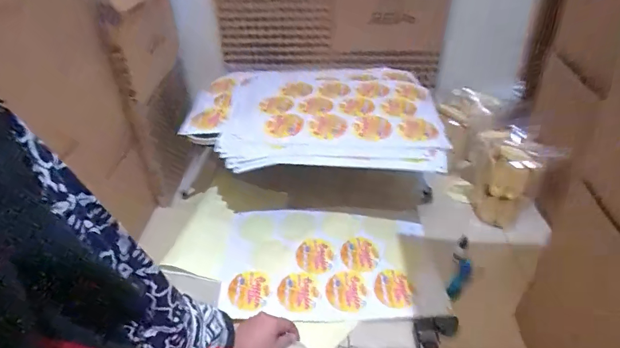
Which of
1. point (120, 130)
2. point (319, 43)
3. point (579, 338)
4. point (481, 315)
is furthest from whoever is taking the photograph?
point (319, 43)

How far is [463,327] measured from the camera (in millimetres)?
820

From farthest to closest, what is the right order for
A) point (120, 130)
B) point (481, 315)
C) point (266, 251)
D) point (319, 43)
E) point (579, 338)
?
1. point (319, 43)
2. point (266, 251)
3. point (120, 130)
4. point (481, 315)
5. point (579, 338)

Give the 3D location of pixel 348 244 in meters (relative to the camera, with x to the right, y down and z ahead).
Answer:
(0.093, 0.169, 0.946)

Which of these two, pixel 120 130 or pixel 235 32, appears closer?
pixel 120 130

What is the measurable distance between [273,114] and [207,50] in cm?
38.9

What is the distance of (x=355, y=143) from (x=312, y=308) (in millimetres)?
374

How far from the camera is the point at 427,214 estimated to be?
3.547ft

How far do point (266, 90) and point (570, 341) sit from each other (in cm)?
91.5

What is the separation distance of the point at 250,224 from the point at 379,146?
1.343ft

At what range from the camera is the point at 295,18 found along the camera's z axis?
1145mm

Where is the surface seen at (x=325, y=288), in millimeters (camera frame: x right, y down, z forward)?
(34, 251, 857)

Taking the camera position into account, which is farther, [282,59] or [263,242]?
[282,59]

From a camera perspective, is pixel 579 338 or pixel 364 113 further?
pixel 364 113

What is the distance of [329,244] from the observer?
0.989 m

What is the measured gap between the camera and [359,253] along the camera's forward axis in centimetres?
91.9

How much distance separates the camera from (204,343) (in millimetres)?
432

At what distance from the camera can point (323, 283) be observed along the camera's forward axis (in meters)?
0.884

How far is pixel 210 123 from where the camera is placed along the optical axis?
1048 mm

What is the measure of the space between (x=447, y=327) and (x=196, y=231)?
67.9 centimetres

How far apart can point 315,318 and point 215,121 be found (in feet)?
1.874

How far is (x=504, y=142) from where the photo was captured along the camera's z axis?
92.4cm

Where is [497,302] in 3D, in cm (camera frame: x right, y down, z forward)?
(38.6, 26.5, 80.8)
